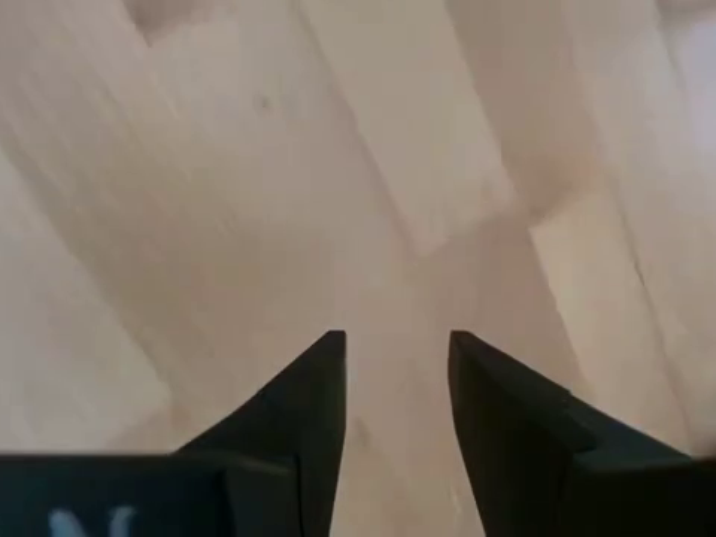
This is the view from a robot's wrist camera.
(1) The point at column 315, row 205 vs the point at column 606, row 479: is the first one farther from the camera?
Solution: Yes.
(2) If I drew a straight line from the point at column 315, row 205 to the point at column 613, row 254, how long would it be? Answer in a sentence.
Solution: The vector from the point at column 315, row 205 to the point at column 613, row 254 has a length of 13.5 cm.
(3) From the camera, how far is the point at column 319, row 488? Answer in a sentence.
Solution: In camera coordinates, the point at column 319, row 488 has a depth of 6.8 cm.
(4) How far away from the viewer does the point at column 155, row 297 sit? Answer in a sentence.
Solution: The range from the camera to the point at column 155, row 297 is 14.6 cm.
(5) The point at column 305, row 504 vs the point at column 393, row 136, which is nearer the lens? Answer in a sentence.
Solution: Between the point at column 305, row 504 and the point at column 393, row 136, the lens is nearest to the point at column 305, row 504.
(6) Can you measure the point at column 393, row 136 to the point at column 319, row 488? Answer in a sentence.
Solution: Taking depth into account, the point at column 393, row 136 and the point at column 319, row 488 are 12.5 cm apart.
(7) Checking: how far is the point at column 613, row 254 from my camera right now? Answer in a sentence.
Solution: The camera is separated from the point at column 613, row 254 by 20.8 cm.
